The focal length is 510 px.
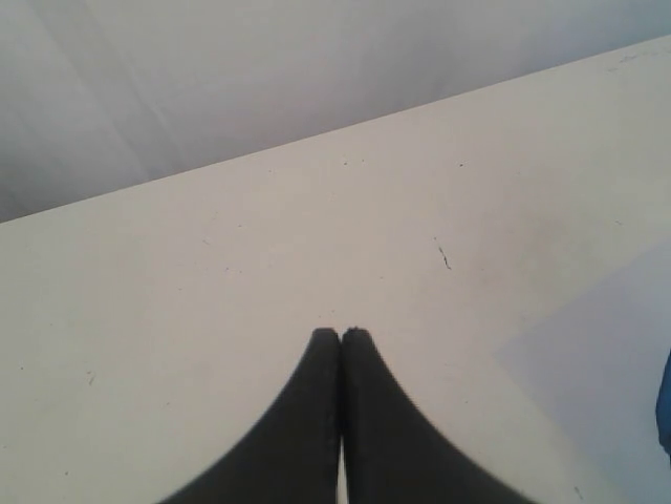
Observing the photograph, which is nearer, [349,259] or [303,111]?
[349,259]

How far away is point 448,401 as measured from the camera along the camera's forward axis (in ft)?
1.209

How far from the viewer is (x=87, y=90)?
64.4 cm

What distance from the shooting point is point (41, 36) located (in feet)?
1.927

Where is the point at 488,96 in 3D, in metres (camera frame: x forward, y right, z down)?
(0.677, 0.201, -0.173)

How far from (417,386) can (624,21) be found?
2.007 ft

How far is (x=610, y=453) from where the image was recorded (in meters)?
0.318

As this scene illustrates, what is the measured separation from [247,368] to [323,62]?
41.6 centimetres

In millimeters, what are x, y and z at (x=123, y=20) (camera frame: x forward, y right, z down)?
(589, -238, -235)

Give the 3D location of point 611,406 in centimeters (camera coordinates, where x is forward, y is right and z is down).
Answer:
(33.9, 18.0, 11.6)

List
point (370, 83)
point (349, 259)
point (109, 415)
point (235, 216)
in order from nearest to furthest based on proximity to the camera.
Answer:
point (109, 415) → point (349, 259) → point (235, 216) → point (370, 83)

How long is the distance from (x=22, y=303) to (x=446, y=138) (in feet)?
1.711

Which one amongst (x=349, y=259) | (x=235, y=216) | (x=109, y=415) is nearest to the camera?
(x=109, y=415)

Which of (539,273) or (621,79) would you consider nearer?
(539,273)

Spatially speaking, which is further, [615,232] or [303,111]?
[303,111]

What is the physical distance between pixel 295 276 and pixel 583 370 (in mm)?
260

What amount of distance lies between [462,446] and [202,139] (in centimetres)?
54.2

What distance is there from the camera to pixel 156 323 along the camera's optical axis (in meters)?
0.503

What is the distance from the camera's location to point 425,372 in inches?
15.36

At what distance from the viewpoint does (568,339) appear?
38.2cm

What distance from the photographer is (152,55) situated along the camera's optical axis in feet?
2.047

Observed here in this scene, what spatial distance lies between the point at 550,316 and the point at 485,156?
0.753 feet

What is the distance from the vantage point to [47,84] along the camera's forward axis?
0.630 metres
